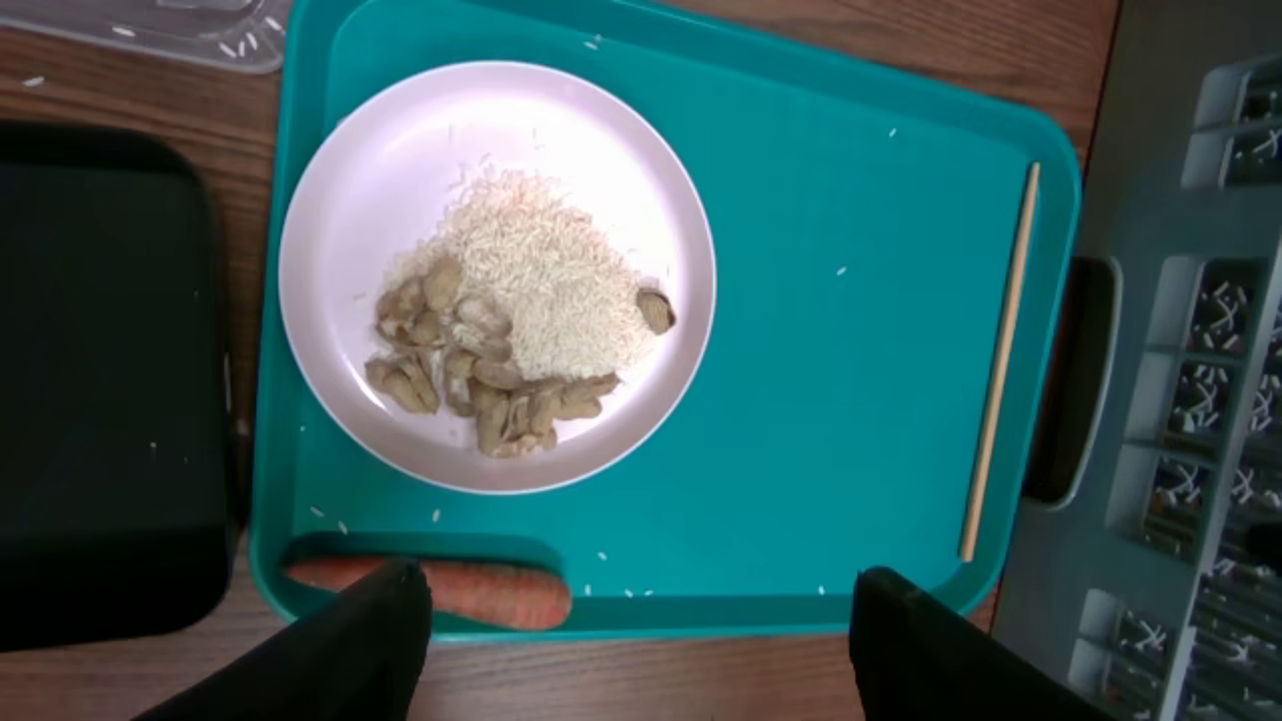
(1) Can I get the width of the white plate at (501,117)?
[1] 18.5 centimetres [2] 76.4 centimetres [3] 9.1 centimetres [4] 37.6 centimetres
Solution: [1] 18.5 centimetres
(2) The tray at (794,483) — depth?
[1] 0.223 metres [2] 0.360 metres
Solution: [2] 0.360 metres
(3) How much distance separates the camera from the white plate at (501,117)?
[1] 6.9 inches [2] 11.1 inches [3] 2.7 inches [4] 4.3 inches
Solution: [2] 11.1 inches
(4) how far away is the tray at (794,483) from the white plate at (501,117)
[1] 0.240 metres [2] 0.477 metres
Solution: [1] 0.240 metres
